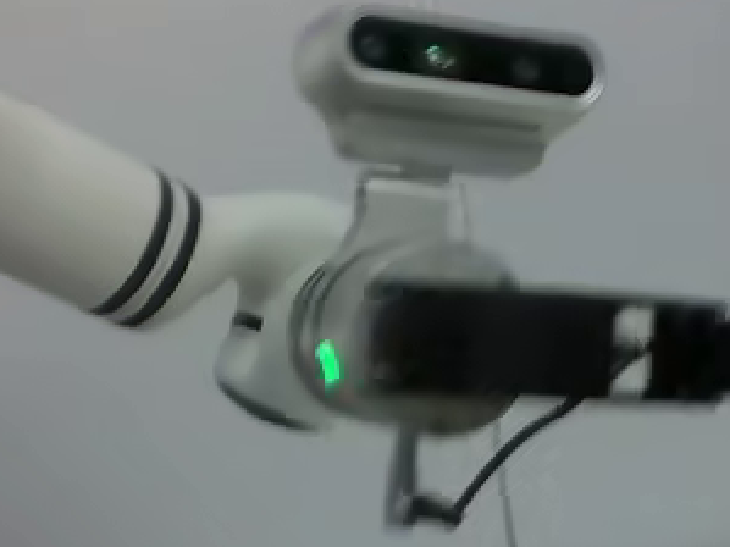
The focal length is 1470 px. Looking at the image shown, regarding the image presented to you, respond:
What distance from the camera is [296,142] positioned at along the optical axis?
806 mm

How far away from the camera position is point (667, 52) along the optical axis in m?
0.810

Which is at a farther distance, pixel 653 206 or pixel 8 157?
pixel 653 206

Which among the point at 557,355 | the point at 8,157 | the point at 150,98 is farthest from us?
the point at 150,98

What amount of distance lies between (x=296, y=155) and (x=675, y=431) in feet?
0.867

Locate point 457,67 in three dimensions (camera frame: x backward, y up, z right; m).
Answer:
(-0.444, 0.061, 0.028)

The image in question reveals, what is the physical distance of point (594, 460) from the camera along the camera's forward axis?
83.2 cm

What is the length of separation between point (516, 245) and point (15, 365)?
27.8 cm

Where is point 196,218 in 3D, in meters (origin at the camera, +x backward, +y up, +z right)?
(-0.536, 0.019, -0.059)

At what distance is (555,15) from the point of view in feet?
2.642

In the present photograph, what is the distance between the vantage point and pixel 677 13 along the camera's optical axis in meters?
0.808

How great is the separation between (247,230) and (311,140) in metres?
0.268

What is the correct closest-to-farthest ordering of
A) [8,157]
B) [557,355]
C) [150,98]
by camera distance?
[557,355], [8,157], [150,98]

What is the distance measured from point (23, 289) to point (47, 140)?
1.057ft

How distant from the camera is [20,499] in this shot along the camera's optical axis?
2.695 ft

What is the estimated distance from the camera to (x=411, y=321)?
1.350ft

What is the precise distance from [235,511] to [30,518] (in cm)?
11.0

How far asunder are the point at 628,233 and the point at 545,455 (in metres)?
0.134

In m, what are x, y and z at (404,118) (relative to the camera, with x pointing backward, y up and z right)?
(-0.453, 0.047, 0.012)

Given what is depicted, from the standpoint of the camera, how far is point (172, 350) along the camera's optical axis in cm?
81.8

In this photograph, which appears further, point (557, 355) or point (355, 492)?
point (355, 492)

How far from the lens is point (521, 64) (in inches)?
17.74

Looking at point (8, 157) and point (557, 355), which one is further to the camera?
point (8, 157)
